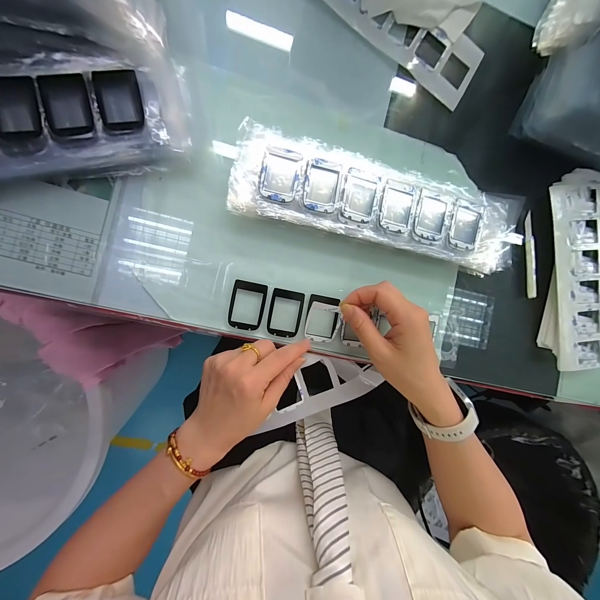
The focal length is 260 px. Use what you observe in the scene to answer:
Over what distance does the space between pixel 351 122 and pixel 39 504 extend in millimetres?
1078

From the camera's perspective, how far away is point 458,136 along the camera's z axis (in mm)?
431

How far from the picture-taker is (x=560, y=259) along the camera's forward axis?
32.9cm

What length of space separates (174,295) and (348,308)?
7.14 inches

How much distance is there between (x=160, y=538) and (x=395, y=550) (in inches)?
10.14

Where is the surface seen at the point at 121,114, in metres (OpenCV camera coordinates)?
(-0.161, -0.168, 0.238)

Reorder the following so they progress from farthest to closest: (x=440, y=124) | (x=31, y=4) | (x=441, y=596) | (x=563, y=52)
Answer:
(x=440, y=124)
(x=563, y=52)
(x=31, y=4)
(x=441, y=596)

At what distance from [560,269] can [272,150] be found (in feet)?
1.23

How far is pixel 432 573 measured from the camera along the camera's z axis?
19.0cm

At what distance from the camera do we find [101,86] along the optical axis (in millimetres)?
234

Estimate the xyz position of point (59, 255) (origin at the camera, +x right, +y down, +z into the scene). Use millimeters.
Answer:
(-235, -44, 256)

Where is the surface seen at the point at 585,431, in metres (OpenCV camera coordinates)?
(0.763, 0.352, 0.702)

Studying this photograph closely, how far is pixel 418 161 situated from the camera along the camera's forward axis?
320 mm

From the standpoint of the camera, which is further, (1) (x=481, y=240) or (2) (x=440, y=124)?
(2) (x=440, y=124)

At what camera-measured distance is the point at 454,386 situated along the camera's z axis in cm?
26.7

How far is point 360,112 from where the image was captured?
0.32 m

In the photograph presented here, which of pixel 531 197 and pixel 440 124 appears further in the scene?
pixel 440 124

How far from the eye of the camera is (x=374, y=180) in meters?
0.27

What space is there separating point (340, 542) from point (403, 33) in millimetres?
515

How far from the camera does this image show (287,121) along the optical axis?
30.9 centimetres

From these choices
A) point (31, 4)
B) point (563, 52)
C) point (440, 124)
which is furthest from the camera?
point (440, 124)

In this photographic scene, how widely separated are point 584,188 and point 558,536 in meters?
0.85
